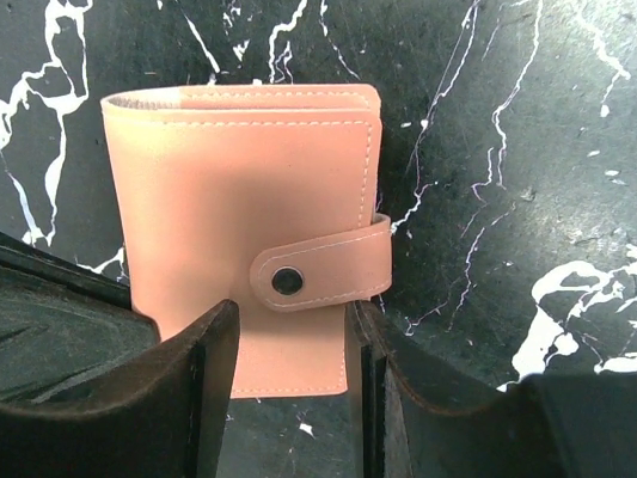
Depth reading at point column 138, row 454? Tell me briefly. I'd estimate 6 centimetres.
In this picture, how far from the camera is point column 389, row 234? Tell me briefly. Around 15 centimetres.
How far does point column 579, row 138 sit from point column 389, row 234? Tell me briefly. Looks like 6 centimetres.
